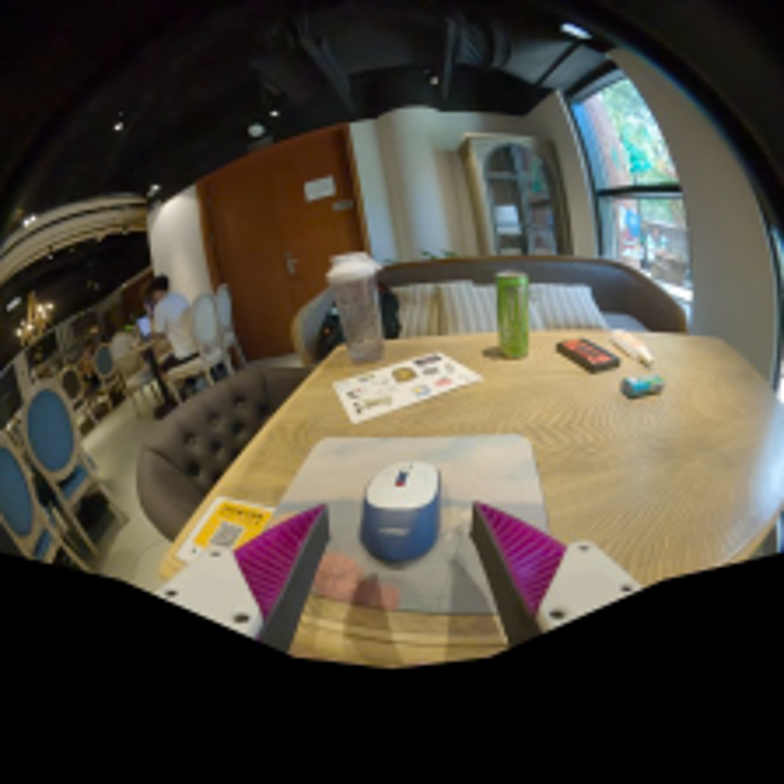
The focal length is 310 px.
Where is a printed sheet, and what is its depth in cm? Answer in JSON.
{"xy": [404, 386], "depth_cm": 49.7}
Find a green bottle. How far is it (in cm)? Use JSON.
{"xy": [512, 313], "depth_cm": 49.3}
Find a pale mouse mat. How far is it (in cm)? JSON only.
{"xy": [449, 460], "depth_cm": 32.1}
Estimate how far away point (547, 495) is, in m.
0.250
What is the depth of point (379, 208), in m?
2.623
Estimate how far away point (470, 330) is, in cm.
120.7
